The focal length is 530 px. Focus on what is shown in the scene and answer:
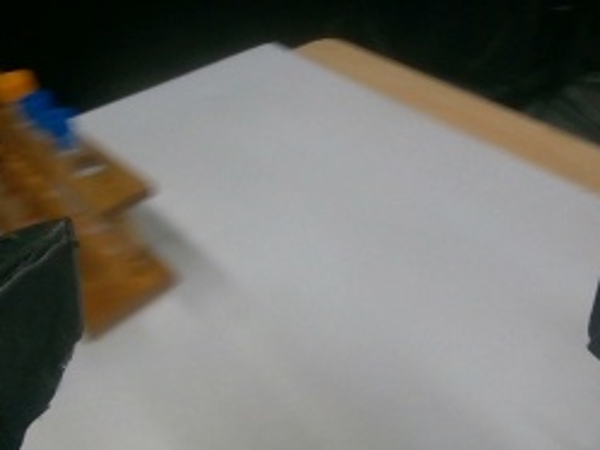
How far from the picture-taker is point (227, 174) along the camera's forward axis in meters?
0.443

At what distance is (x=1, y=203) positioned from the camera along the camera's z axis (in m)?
0.364

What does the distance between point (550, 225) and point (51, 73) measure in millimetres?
935

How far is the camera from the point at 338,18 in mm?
1635

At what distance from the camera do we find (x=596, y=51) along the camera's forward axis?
1775 millimetres

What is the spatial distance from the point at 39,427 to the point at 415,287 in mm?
236

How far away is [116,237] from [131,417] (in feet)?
0.340

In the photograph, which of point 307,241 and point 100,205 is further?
point 307,241

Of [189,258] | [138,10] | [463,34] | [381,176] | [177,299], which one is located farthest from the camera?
[463,34]

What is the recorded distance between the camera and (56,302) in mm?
77

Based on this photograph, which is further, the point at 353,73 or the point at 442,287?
the point at 353,73

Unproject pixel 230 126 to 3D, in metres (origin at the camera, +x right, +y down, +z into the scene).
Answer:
(-0.067, -0.095, 0.500)

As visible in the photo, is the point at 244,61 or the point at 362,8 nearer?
the point at 244,61

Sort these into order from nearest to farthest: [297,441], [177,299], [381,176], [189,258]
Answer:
[297,441], [177,299], [189,258], [381,176]

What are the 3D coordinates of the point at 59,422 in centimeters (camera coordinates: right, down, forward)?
(-13.0, 10.6, 28.0)

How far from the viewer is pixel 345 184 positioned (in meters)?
0.431

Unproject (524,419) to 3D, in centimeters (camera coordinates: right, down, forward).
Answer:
(11.6, 10.1, 27.9)

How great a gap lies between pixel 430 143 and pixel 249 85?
20.9 centimetres

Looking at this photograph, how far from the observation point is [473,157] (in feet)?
1.486

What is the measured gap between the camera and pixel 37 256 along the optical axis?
0.240 feet

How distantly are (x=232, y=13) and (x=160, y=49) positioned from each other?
234 millimetres

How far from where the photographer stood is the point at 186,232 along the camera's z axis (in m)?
0.391

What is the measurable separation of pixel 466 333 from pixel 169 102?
14.82 inches
